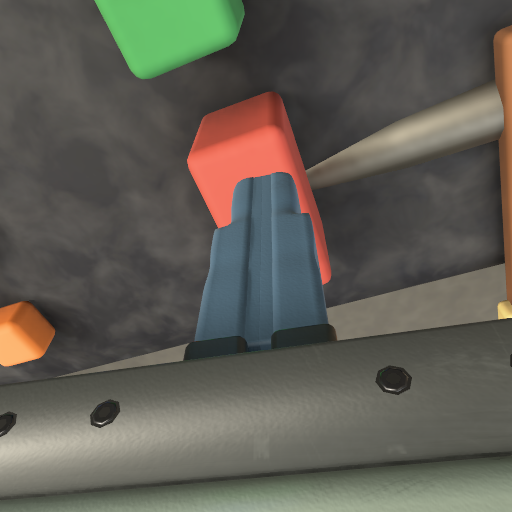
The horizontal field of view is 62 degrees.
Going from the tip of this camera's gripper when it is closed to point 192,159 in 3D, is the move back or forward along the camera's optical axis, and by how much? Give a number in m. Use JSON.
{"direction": "forward", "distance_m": 0.093}

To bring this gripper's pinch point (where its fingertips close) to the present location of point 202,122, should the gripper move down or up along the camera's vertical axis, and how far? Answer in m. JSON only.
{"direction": "up", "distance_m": 0.074}

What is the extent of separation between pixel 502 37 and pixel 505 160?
8.4cm

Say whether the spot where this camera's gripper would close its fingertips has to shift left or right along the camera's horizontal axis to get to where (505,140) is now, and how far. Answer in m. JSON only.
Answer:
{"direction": "right", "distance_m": 0.167}

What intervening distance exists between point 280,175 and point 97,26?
213 mm

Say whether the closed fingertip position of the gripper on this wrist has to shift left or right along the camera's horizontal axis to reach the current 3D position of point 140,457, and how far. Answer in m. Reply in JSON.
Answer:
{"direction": "left", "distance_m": 0.021}

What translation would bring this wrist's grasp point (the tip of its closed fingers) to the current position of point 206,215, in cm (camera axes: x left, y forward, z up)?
(4.6, 20.5, 1.7)

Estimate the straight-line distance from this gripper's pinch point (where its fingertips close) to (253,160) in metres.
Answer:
0.097

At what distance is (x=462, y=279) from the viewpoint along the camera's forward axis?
1129 millimetres

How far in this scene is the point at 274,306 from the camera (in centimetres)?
9.0

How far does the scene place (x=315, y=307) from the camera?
0.088m

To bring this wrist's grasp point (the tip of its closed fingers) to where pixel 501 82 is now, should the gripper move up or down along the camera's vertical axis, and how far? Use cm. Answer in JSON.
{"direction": "up", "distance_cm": 9.5}

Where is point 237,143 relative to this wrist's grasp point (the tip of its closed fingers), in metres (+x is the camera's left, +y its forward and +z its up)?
(0.015, 0.086, 0.046)

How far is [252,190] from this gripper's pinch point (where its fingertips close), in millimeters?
19

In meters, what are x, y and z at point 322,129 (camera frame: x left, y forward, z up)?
(-0.048, 0.312, 0.092)

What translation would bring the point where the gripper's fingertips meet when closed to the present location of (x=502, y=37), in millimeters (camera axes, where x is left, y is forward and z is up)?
(-145, 108, 116)

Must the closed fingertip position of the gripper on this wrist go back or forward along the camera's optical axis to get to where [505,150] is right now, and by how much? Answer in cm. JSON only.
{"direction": "forward", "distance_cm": 14.9}

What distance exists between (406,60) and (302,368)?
279mm

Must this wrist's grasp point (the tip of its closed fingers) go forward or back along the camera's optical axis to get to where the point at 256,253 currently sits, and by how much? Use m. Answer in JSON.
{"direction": "back", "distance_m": 0.044}

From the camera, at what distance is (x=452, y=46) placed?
0.911 ft
